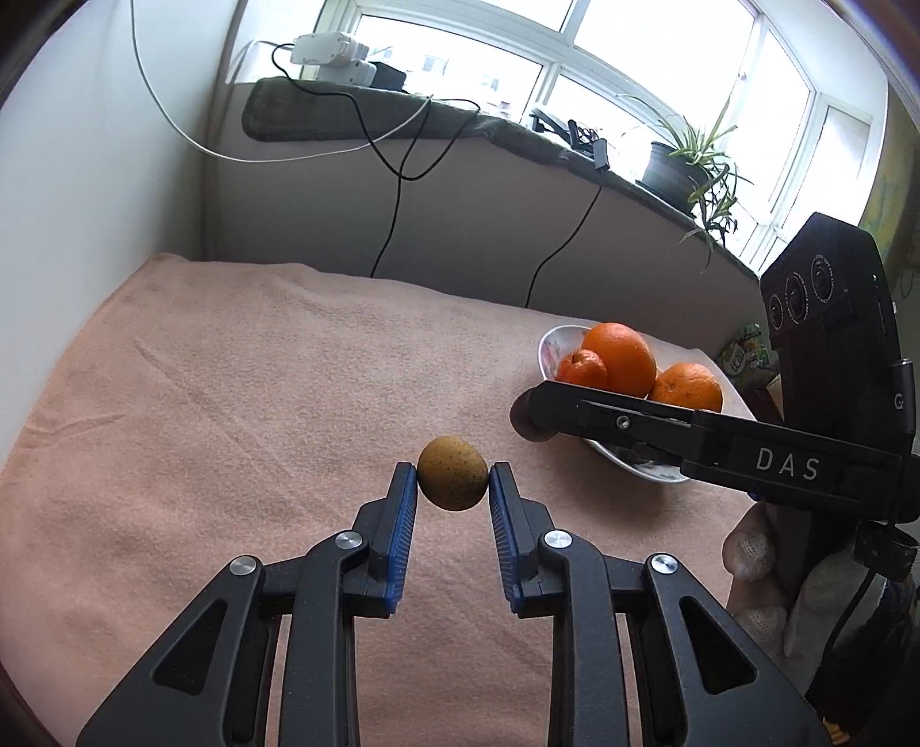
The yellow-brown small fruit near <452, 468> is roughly 1 inch across.
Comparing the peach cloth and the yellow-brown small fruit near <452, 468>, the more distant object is the peach cloth.
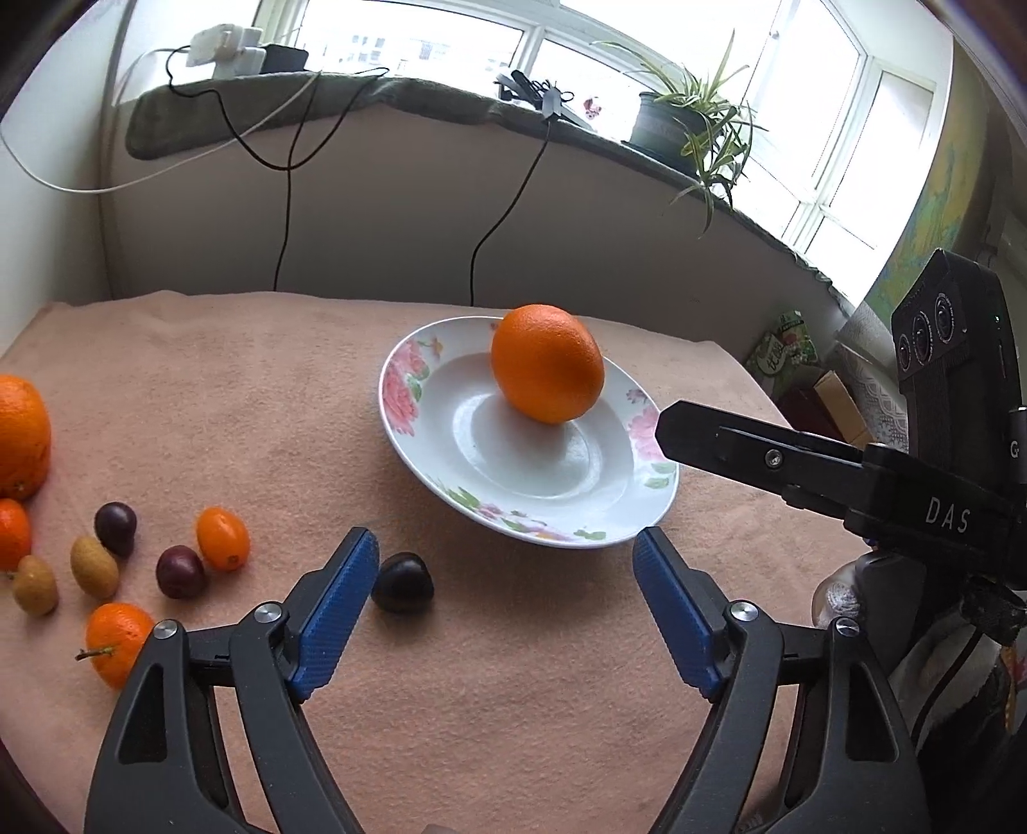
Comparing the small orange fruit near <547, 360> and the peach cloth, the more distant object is the small orange fruit.
